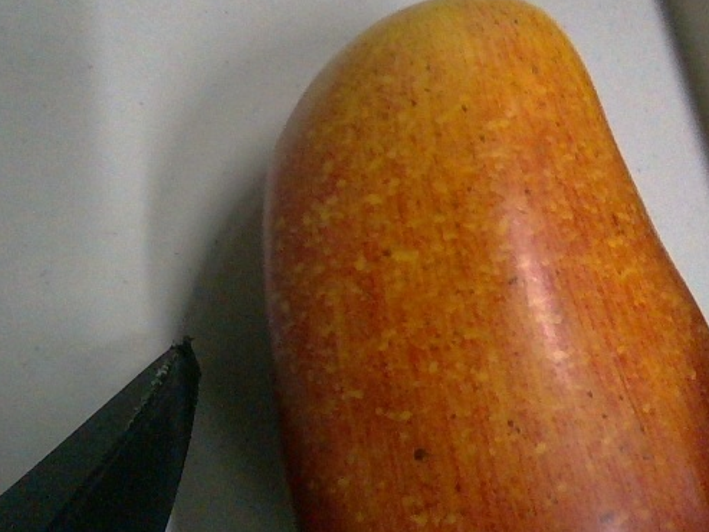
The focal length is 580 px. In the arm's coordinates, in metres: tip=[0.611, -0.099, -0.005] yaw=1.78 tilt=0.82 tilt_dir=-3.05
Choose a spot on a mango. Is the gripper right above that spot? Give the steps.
Mango: pixel (511, 312)
Going straight down, the gripper lands at: (430, 367)
Gap right in the image ≈ 0.001 m
Gap up in the image ≈ 0.003 m
Image right, in the arm's axes = (cos(yaw), sin(yaw)) = (cos(1.78), sin(1.78)) = (-0.208, 0.978)
Image up, in the arm's axes = (-sin(yaw), cos(yaw)) = (-0.978, -0.208)
Move = gap right × image right + gap up × image up = 0.001 × (-0.208, 0.978) + 0.003 × (-0.978, -0.208) = (-0.003, 0.000) m
New position = tip + move = (0.611, -0.099) + (-0.003, 0.000) = (0.608, -0.099) m
Distance to move = √((-0.003)² + 0.000²) = 0.003 m
Lined up (within 0.02 m)? 0.003 < 0.02, so yes
